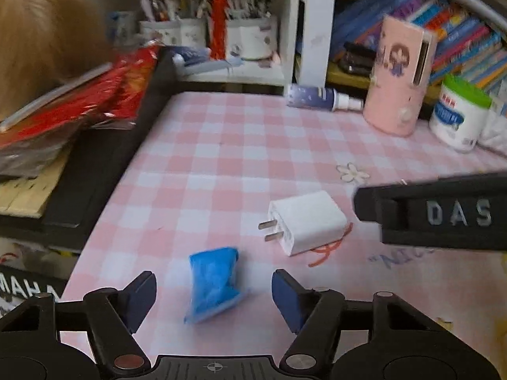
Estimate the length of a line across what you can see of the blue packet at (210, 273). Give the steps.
Actual span ≈ 4.5 cm
Opposite edges: (208, 250), (215, 315)
Span in the image = √((215 - 208)² + (315 - 250)²) = 65 px
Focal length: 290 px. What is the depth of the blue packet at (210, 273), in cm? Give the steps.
Depth = focal length × actual span / span in the image = 290 × 4.5 / 65 = 20.1 cm
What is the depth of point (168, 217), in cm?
25.6
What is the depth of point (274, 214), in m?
0.230
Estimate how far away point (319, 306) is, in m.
0.086
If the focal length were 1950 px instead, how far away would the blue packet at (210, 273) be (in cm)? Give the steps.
Depth = focal length × actual span / span in the image = 1950 × 4.5 / 65 = 135.0 cm
